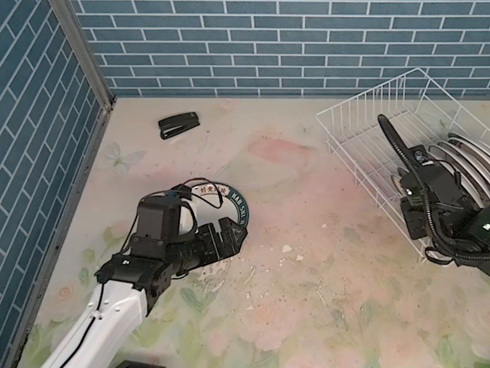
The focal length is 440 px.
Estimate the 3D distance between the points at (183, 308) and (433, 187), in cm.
56.6
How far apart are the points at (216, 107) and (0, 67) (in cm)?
51.6
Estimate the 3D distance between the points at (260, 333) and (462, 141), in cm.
56.1
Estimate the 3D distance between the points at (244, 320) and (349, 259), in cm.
24.8
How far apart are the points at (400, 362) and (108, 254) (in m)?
0.628
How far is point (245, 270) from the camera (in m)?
0.920
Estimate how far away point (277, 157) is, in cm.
112.0
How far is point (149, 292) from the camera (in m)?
0.586
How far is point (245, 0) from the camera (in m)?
1.037
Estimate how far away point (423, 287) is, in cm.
89.6
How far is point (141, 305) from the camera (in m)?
0.567
